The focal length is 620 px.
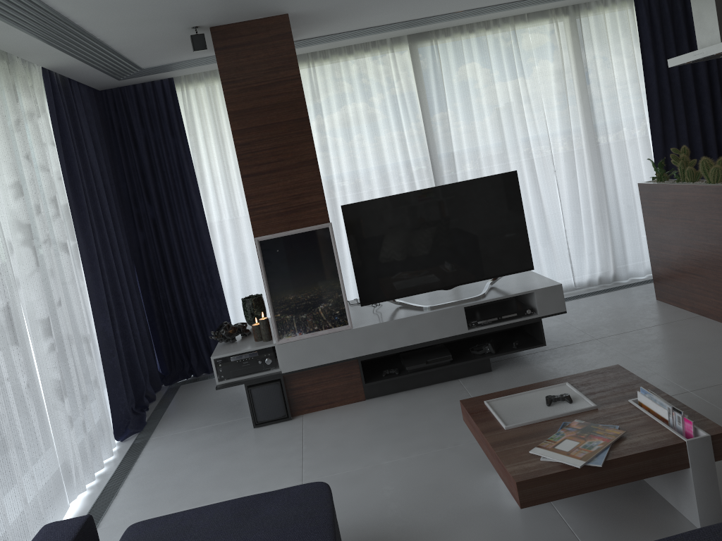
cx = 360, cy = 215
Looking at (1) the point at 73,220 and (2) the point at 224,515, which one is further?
(1) the point at 73,220

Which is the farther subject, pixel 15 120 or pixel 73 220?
pixel 73 220

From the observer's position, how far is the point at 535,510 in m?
2.57

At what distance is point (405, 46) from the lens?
5.50 m

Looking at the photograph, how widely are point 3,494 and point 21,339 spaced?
0.73 meters

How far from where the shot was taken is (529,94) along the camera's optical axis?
5.60 metres

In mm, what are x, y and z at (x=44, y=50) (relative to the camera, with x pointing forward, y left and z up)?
(3674, 1866, 972)

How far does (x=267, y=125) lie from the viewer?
3.95 m

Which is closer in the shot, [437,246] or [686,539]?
[686,539]

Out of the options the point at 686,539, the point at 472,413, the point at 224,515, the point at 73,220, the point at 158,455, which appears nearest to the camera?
the point at 686,539

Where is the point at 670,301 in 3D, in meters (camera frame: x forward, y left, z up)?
(4.84, -2.41, -0.68)

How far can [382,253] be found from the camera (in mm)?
4217

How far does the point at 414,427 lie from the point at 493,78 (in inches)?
127

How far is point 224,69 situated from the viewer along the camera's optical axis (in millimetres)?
3902

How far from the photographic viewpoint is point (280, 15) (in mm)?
3913

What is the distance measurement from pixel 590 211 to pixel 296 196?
304 cm

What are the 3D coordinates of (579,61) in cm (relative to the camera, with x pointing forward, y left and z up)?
(560, -197, 138)

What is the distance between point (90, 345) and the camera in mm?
4061

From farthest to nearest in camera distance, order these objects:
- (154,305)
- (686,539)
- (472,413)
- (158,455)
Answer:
1. (154,305)
2. (158,455)
3. (472,413)
4. (686,539)

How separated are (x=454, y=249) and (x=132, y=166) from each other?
282 centimetres

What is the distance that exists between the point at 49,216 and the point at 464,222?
2663 mm

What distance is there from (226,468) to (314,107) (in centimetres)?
306

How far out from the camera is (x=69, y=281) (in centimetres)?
388
